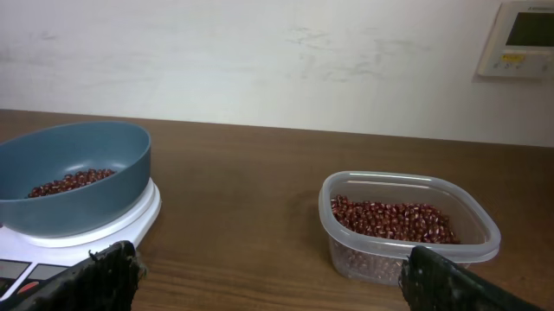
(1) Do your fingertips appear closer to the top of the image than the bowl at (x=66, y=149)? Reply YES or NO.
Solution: NO.
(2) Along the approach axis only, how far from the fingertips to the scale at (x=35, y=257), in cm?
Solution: The along-axis distance from the fingertips to the scale at (x=35, y=257) works out to 13.4 cm.
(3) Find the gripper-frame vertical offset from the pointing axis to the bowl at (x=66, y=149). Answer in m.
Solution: In the end effector's frame, the vertical correction needed to align with the bowl at (x=66, y=149) is 0.073 m down.
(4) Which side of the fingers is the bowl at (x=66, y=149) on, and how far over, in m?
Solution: The sideways correction needed to align the end effector with the bowl at (x=66, y=149) is 0.272 m to the left.
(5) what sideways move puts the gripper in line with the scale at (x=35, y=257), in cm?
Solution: The left/right gap between the gripper fingers and the scale at (x=35, y=257) measures 23.6 cm to the left.
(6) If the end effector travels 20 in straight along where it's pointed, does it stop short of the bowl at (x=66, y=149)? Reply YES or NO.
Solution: NO.
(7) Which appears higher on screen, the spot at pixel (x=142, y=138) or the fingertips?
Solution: In the picture, the spot at pixel (x=142, y=138) appears higher than the fingertips.
